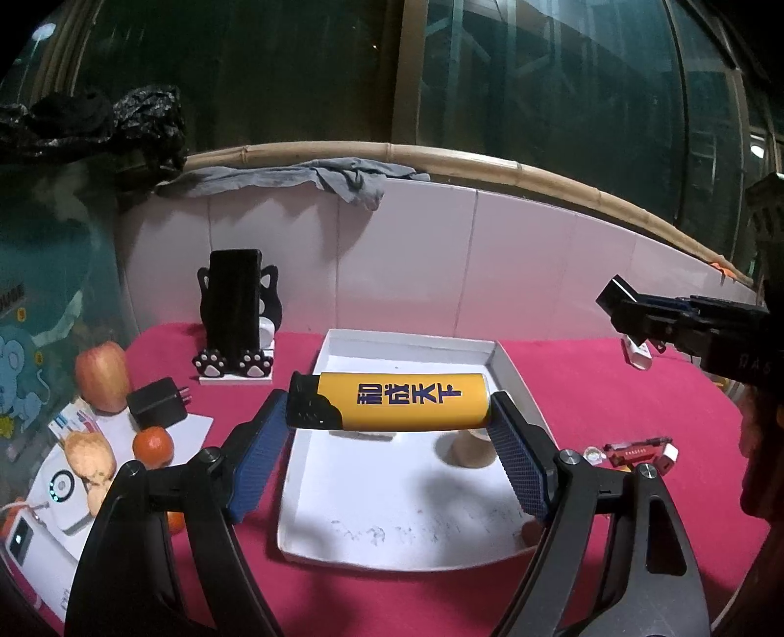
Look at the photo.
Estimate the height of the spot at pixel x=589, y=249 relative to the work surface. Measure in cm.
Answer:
18.4 cm
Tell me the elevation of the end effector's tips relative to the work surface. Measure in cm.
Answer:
15.5 cm
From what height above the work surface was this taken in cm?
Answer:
24.7 cm
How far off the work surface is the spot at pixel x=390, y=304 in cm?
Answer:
5.2 cm
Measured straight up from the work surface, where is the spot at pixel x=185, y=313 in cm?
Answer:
2.3 cm
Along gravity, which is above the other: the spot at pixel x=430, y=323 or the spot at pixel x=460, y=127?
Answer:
The spot at pixel x=460, y=127
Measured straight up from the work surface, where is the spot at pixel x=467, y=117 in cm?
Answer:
39.3 cm
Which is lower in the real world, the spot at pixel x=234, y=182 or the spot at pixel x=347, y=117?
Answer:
The spot at pixel x=234, y=182
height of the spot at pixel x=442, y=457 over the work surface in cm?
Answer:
0.0 cm
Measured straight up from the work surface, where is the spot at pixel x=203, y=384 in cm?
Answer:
0.0 cm
